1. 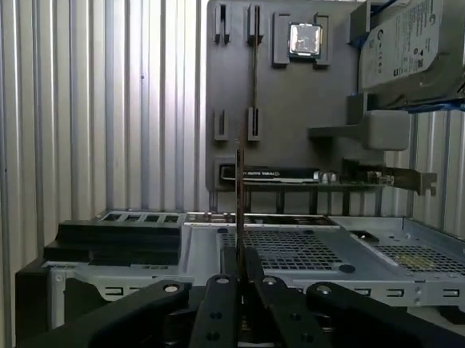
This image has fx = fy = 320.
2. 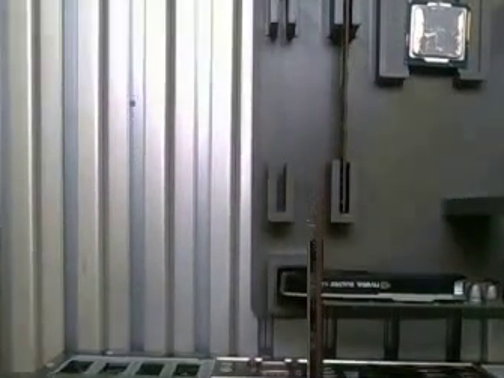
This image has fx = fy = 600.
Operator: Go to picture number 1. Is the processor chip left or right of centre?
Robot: right
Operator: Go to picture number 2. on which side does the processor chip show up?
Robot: right
